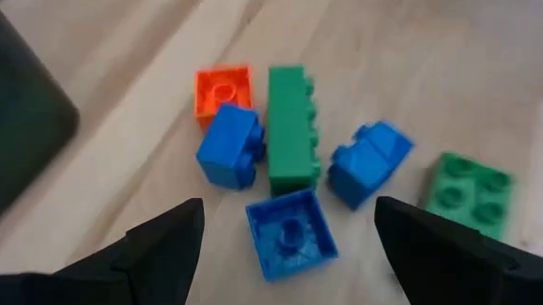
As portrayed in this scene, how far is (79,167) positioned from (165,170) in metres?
0.053

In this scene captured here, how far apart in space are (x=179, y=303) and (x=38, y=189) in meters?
0.138

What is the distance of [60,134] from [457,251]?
19.7 cm

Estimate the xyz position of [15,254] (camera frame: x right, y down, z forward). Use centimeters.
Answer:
(-13.2, 5.3, 14.9)

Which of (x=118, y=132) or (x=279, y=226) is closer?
(x=279, y=226)

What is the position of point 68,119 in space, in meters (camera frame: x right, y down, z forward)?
(-0.120, -0.019, 0.174)

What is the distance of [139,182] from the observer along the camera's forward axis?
0.542 feet

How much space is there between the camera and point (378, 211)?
0.340 ft

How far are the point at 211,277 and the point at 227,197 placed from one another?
0.040m

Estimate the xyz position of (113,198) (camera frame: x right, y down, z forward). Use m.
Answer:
(-0.086, 0.025, 0.161)

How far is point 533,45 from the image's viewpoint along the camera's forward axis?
201 mm

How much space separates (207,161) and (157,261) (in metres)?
0.076

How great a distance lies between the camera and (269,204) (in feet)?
0.442

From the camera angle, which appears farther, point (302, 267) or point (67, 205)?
point (67, 205)

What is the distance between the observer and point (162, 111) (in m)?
0.188

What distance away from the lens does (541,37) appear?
0.668 ft

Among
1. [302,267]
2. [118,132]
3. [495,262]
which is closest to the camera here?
[495,262]

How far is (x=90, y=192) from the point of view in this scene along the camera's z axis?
164 mm

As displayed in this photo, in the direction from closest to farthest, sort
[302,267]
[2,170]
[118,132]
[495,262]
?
[495,262], [302,267], [2,170], [118,132]

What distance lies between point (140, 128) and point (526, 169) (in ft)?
0.704

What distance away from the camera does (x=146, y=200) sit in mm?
160

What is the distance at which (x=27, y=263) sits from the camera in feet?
0.481

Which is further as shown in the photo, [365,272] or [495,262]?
[365,272]
